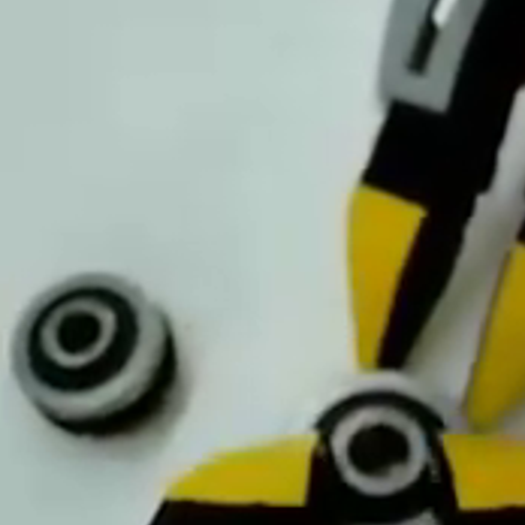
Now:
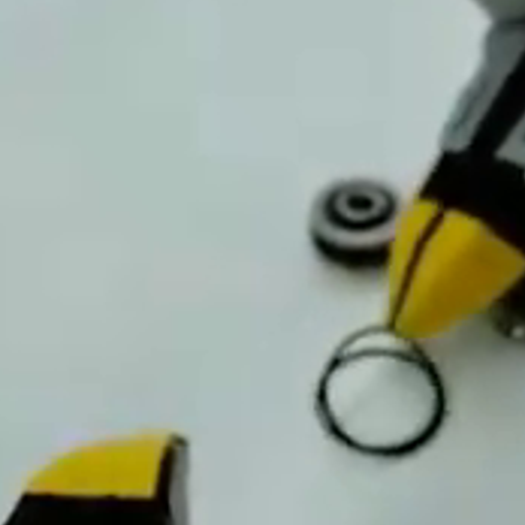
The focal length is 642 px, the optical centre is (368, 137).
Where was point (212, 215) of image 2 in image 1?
out of view
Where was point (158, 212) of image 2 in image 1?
out of view
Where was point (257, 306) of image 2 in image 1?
out of view
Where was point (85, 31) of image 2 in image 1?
out of view
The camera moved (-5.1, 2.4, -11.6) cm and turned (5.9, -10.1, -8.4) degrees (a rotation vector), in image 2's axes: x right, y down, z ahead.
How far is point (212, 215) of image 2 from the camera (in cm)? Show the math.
Match in image 1: out of view, so can't triangulate
Depth by eye ≈ 29.3 cm
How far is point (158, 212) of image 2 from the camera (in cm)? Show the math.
Match in image 1: out of view, so can't triangulate
Depth by eye ≈ 29.6 cm
